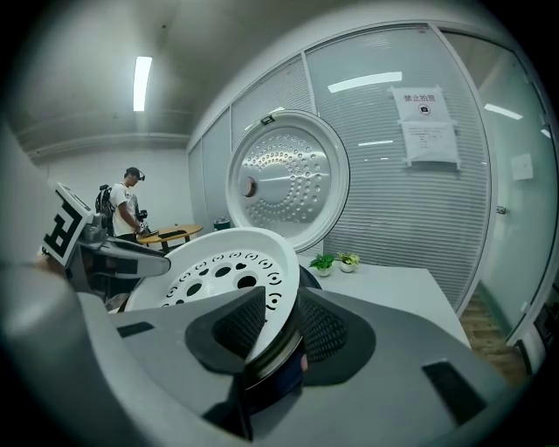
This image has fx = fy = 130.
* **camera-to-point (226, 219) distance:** 54.5 centimeters.
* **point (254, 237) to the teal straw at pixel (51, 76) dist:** No teal straw in this image.
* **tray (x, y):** (219, 266)
